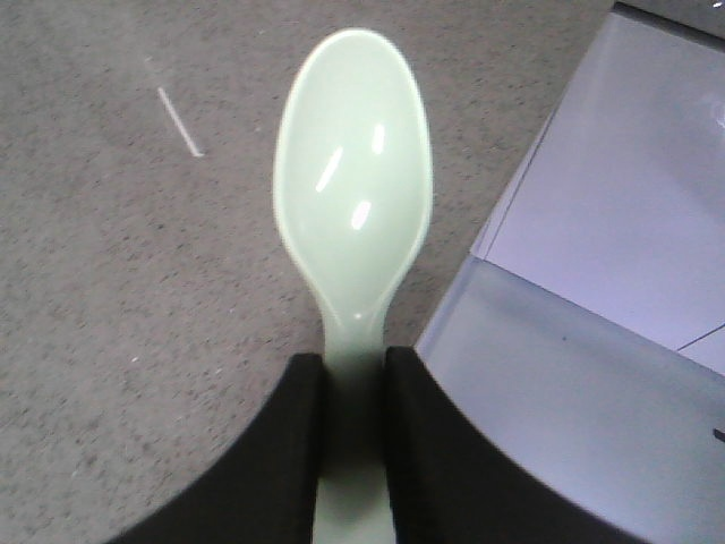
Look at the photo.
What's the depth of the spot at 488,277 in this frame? 1290 millimeters
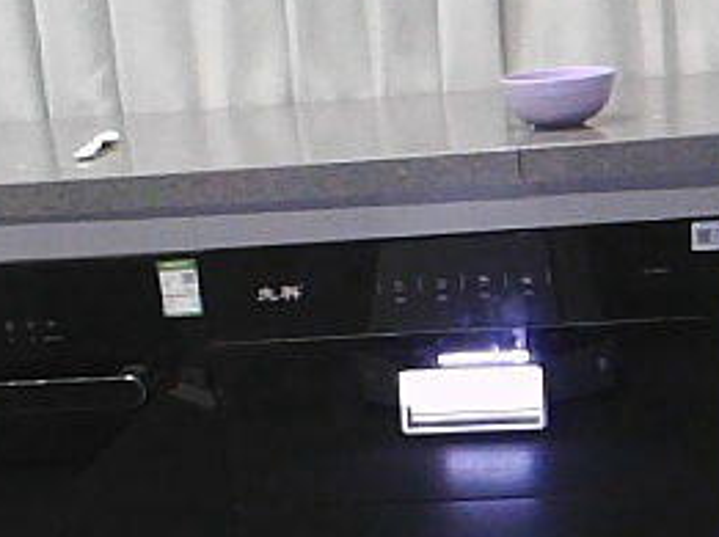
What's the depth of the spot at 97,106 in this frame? 2180 millimeters
